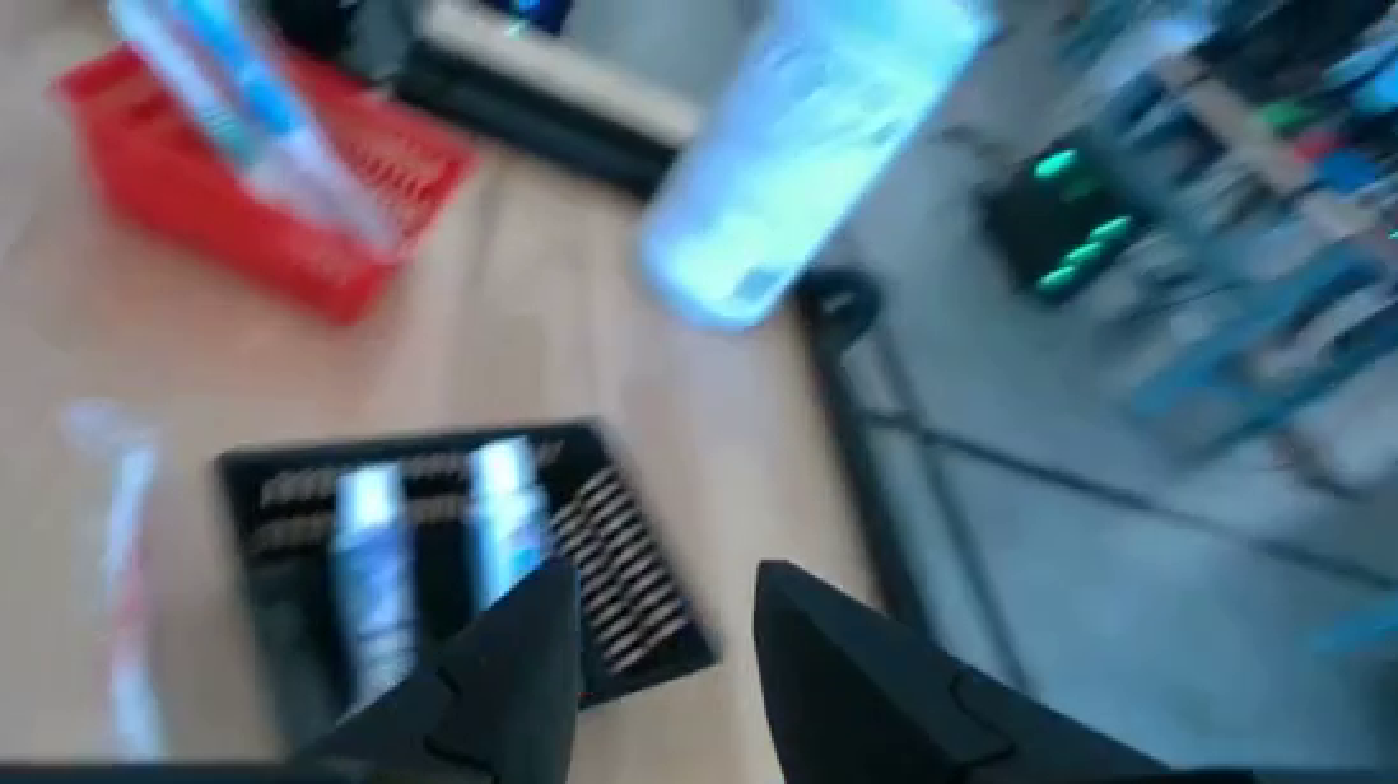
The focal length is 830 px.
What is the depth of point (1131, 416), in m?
2.930
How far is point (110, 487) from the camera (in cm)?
29.4
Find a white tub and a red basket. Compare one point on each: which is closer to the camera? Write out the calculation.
White tub: pixel (808, 126), depth ≈ 43.7 cm
Red basket: pixel (210, 220), depth ≈ 35.9 cm
Comparison: 35.9 < 43.7
Closer to the camera: red basket
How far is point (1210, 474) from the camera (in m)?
2.919
